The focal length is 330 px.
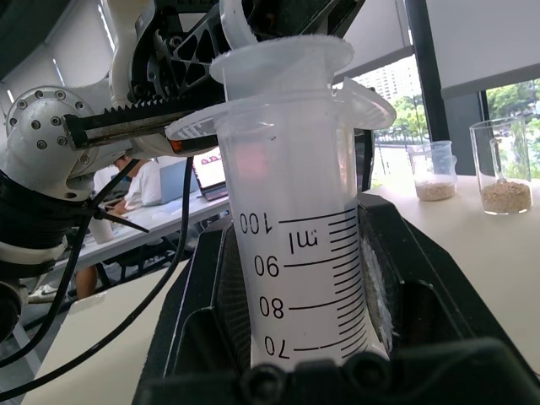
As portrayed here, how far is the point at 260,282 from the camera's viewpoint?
0.081 m

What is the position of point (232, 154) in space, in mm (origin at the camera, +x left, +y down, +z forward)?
(8, -11, 79)

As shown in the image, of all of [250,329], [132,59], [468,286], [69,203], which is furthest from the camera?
[69,203]

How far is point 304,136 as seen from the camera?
74 mm

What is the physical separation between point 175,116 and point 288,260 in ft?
0.201

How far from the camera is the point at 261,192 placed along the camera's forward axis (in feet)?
0.250

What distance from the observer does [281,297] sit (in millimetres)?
79

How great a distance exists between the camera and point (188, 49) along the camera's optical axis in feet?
0.351

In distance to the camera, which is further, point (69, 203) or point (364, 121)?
point (69, 203)

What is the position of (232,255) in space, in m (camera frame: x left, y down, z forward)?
(0.008, 0.013, 0.083)

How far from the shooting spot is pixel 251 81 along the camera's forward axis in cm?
7.5

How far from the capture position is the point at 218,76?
78 millimetres

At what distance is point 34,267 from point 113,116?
188mm

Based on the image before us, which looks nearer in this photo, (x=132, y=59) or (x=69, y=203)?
(x=132, y=59)

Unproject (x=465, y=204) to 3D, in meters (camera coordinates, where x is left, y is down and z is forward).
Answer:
(-0.318, 0.004, 0.526)

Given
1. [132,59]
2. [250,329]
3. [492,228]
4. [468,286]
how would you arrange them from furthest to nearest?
1. [492,228]
2. [132,59]
3. [250,329]
4. [468,286]

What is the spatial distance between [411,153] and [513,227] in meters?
0.217

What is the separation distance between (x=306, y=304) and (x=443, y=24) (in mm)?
1071

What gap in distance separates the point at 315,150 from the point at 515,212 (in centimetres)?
49.5

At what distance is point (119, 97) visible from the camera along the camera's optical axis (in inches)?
5.19

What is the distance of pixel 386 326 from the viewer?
0.226 feet

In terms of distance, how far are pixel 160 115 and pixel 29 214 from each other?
0.159 m

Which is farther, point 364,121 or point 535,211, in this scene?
point 535,211
